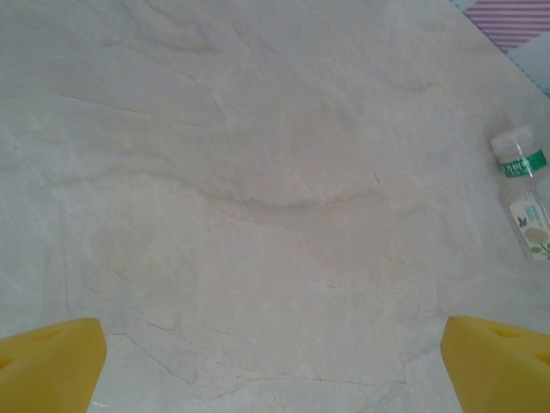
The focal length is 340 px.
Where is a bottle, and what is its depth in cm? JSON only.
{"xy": [526, 185], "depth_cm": 38.0}
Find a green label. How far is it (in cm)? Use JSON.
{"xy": [522, 167], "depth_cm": 36.9}
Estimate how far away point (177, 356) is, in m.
0.248
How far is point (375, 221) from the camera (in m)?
0.329
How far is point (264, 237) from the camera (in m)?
0.283
